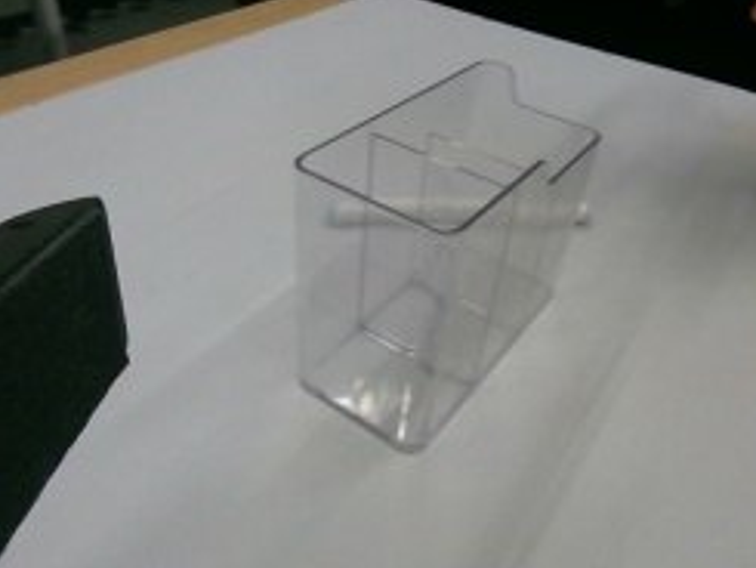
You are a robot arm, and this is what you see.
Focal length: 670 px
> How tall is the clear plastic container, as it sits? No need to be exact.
around 10 centimetres
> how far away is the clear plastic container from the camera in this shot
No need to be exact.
around 27 centimetres
